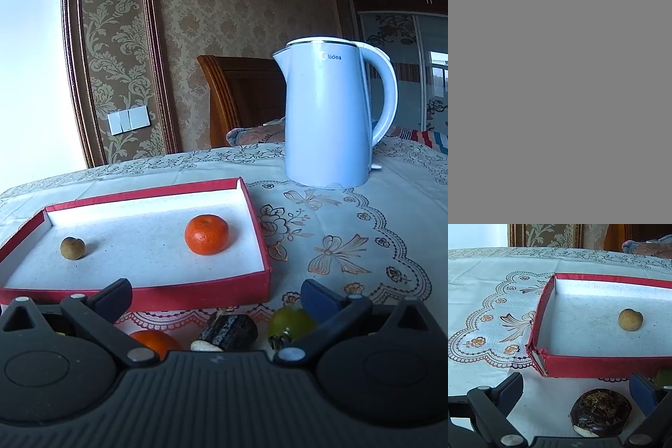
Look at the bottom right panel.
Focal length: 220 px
the small tan fruit at column 631, row 320 width, estimated ... 31 mm
spatial distance the dark round fruit at column 601, row 412 to the small tan fruit at column 631, row 320 ... 140 mm
less depth (the small tan fruit at column 631, row 320 vs the red tray at column 652, row 361) ... the red tray
the dark round fruit at column 601, row 412 depth value ... 142 mm
